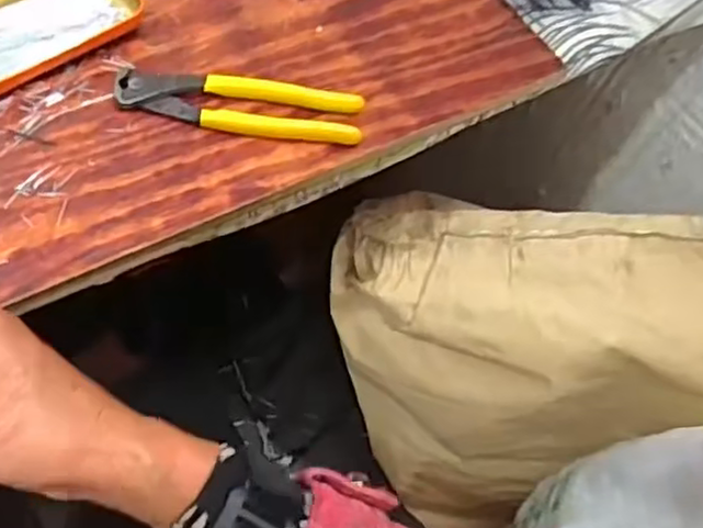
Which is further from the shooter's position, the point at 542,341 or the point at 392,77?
the point at 542,341

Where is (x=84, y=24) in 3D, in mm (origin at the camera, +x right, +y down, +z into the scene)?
(-191, -173, 497)

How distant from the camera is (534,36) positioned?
1.923ft

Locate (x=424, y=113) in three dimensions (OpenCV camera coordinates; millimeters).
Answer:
(47, -105, 529)

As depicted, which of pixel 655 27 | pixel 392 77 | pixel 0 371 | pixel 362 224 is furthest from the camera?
pixel 362 224

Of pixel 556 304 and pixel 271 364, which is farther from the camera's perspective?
pixel 271 364

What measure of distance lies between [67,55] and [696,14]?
520mm

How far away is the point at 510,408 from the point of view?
0.787 m

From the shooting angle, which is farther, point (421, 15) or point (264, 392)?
point (264, 392)

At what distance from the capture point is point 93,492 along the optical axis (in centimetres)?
28.4

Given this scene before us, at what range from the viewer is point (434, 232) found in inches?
28.34

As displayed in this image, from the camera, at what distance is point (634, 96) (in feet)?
2.771

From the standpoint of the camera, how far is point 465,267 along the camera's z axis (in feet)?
2.334

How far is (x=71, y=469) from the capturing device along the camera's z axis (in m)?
0.279

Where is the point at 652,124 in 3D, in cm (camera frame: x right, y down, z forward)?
(30.0, -14.6, 84.0)

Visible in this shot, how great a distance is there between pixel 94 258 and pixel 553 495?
521 millimetres

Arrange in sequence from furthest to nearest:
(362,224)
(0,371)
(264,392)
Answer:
(264,392) → (362,224) → (0,371)

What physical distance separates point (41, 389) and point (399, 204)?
0.502 m

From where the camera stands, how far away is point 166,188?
0.461 meters

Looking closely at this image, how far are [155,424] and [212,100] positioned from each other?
0.878 feet

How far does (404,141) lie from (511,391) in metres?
0.324

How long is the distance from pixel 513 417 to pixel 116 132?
1.703 feet

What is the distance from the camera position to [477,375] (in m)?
0.760
